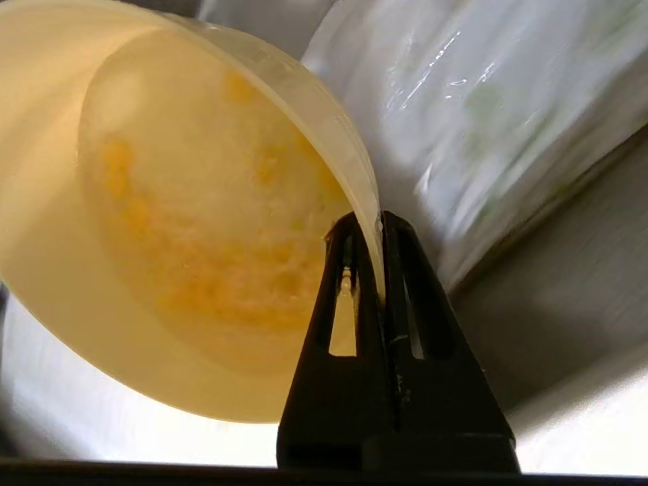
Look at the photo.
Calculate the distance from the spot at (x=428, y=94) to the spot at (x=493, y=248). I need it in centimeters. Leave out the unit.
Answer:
15.5
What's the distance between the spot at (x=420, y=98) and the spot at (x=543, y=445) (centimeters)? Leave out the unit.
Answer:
26.3
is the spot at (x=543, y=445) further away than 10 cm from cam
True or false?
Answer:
true
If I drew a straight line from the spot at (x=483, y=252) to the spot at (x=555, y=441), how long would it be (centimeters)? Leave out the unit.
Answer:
21.3
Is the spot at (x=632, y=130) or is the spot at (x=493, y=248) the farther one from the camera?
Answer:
spot at (x=493, y=248)
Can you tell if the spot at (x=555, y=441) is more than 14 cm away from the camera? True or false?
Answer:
true
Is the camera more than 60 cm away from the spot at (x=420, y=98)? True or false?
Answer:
false
